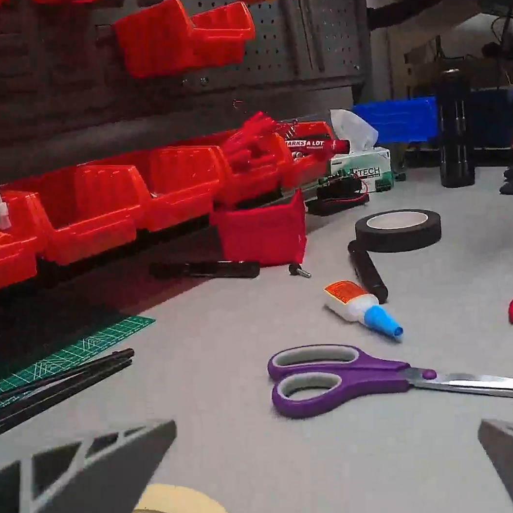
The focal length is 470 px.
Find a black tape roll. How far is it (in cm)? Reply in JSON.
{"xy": [396, 231], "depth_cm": 57.1}
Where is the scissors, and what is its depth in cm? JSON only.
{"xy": [340, 372], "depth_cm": 32.8}
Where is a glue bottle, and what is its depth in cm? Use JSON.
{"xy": [349, 298], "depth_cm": 41.7}
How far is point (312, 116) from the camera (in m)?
0.867
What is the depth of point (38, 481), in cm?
7.4
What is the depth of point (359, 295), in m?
0.419
